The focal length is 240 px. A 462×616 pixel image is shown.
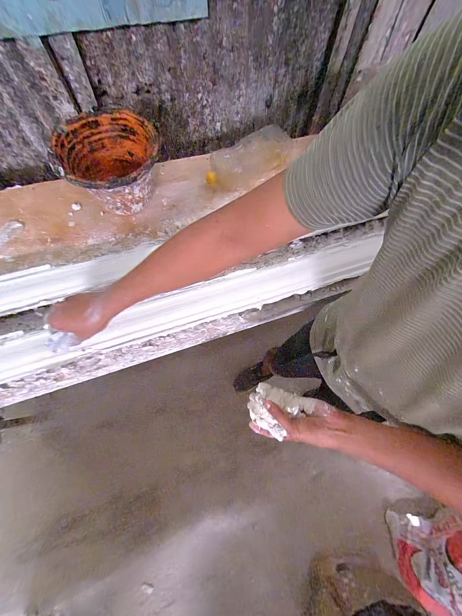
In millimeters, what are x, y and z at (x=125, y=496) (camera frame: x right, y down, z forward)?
(-501, 892, 1134)

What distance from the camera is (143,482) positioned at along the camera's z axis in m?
1.171

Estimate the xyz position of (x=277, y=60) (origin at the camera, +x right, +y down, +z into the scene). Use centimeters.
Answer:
(20.0, -105.4, 102.0)

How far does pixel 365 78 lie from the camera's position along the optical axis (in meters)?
0.958

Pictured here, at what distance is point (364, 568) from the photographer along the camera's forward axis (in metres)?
1.015

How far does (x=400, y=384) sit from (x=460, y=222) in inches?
8.77

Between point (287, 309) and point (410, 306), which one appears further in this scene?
point (287, 309)

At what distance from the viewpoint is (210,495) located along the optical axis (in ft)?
3.947

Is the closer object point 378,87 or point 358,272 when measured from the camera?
point 378,87

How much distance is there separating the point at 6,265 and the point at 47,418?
837mm

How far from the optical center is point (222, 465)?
4.156ft

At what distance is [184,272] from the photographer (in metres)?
0.372

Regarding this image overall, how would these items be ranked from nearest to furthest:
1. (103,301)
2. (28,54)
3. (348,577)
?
(103,301) < (28,54) < (348,577)

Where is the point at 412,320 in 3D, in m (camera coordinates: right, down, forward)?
(0.189, 0.013, 0.249)

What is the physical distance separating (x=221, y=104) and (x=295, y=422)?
1330mm

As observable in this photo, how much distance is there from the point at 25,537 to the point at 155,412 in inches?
28.93

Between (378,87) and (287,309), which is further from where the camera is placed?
(287,309)

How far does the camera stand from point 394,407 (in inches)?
13.98

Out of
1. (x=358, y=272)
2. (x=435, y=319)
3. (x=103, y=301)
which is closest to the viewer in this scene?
(x=435, y=319)

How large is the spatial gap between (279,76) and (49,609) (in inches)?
95.36

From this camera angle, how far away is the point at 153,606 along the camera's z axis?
39.68 inches

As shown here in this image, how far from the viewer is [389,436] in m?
0.347

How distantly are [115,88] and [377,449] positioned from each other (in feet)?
4.425
